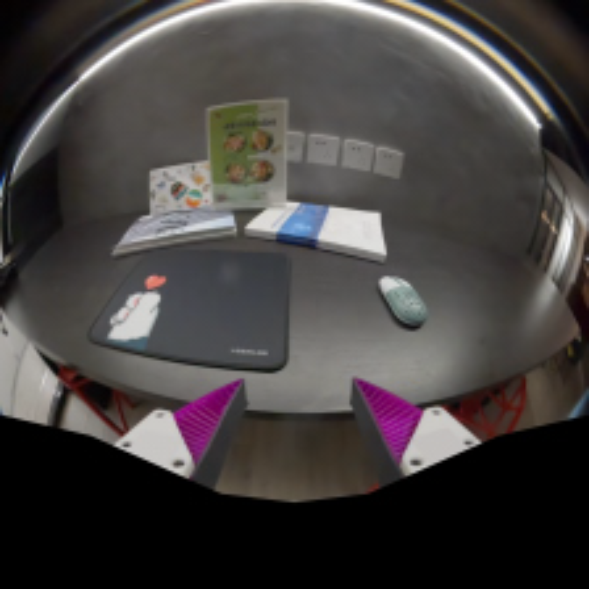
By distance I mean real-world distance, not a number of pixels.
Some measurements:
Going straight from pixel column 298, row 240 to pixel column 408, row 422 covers 42 centimetres.
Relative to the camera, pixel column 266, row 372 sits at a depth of 23 centimetres.
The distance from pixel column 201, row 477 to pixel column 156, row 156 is 85 centimetres.
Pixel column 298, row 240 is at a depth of 47 centimetres.
